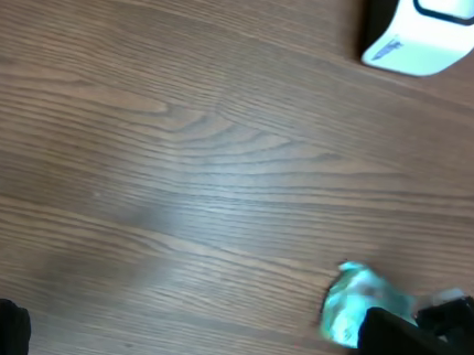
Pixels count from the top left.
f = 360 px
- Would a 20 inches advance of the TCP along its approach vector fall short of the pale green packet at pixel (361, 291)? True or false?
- False
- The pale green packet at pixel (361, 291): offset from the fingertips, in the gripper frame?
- It's 6.7 inches right, 6.7 inches down and 8.1 inches forward in the gripper's frame.
